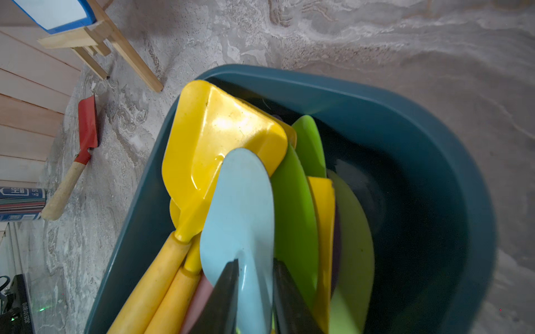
> Considering only the red shovel at (53, 211) and the big yellow plastic shovel at (216, 124), is the red shovel at (53, 211) in the background or the foreground?
the background
> If the red shovel at (53, 211) were pushed a little toward the right edge of the frame, would it get farther from the centre?
no
> A curtain is lowered over the photo from its top edge. Which of the big yellow plastic shovel at (216, 124) or the red shovel at (53, 211) gets covered first?
the big yellow plastic shovel
> Viewing this photo on a small screen that starts at the top and scrolls down, which of the big yellow plastic shovel at (216, 124) or the red shovel at (53, 211) comes into view first?
the big yellow plastic shovel
> Which gripper side, left or right, should face away from the red shovel at (53, 211) for a sideways push, as the camera sees it?
right
